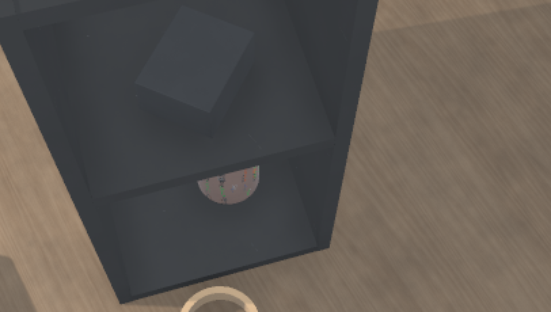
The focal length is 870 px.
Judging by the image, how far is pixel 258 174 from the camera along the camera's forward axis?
101.7 centimetres

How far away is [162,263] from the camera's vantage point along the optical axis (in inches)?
38.89

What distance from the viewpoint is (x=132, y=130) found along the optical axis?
30.48 inches

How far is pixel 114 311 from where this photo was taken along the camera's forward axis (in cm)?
97.6

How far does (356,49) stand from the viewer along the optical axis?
656 millimetres

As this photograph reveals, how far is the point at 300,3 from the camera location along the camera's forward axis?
0.78 meters

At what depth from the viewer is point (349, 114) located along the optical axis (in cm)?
74.3

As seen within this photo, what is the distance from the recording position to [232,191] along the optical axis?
991 millimetres
